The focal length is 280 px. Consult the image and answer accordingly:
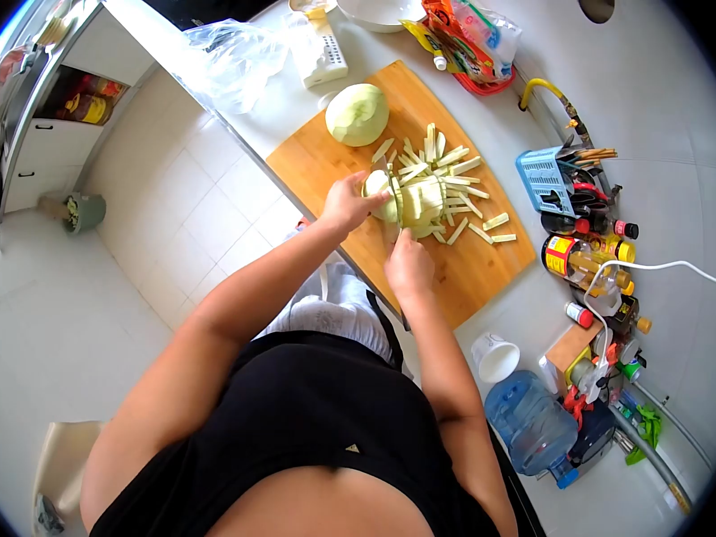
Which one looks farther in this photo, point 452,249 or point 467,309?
point 467,309

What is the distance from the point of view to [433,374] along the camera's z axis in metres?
0.36

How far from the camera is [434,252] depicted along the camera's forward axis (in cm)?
55.4

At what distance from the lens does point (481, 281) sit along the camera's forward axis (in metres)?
0.58

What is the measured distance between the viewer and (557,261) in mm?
522

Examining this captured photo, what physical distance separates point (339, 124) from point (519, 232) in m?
0.46

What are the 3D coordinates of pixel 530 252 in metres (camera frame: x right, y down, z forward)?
(0.424, -0.040, 0.576)

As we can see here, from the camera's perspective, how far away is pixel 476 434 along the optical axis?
27.8cm

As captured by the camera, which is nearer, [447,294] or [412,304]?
[412,304]

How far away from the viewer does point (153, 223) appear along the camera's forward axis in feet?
4.08

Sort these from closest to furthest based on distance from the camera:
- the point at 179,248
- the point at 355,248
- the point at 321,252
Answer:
the point at 321,252 < the point at 355,248 < the point at 179,248

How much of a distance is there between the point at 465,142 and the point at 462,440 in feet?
1.75

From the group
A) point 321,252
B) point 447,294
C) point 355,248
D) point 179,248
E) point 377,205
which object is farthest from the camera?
point 179,248

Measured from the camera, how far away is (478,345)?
24.01 inches

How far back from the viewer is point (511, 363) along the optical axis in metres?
0.58

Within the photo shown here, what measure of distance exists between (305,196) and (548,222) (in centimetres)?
57.0

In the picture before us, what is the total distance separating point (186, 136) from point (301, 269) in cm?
136.8

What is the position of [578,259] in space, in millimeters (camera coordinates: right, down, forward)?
(496, -22, 467)

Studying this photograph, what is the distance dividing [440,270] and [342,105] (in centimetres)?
37.8

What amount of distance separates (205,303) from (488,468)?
1.262ft

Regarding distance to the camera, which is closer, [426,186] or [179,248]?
[426,186]

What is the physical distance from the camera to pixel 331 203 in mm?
397

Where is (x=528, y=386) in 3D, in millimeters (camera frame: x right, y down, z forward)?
(524, 352, 661)
